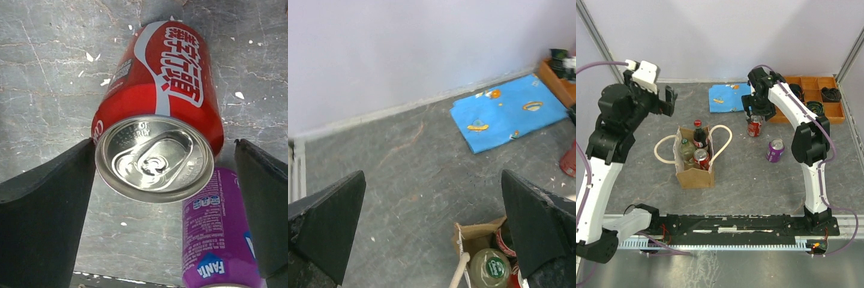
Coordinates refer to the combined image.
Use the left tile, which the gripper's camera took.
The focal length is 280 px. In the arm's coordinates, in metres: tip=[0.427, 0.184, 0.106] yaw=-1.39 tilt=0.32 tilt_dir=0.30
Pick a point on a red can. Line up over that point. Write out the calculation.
Red can: pixel (157, 123)
Going straight down, the gripper lands at: (164, 148)
Error right in the image ≈ -0.002 m
Error up in the image ≈ 0.032 m
Image right, in the arm's axes = (cos(yaw), sin(yaw)) = (cos(-1.39), sin(-1.39)) = (0.180, -0.984)
Image up, in the arm's axes = (-sin(yaw), cos(yaw)) = (0.984, 0.180)
Move = error right × image right + error up × image up = -0.002 × (0.180, -0.984) + 0.032 × (0.984, 0.180) = (0.031, 0.008) m
Target = tip + move = (0.427, 0.184) + (0.031, 0.008) = (0.458, 0.192) m
Distance to move = √(0.031² + 0.008²) = 0.032 m
Lined up before the move (within 0.02 m)? 0.032 ≥ 0.02, so no
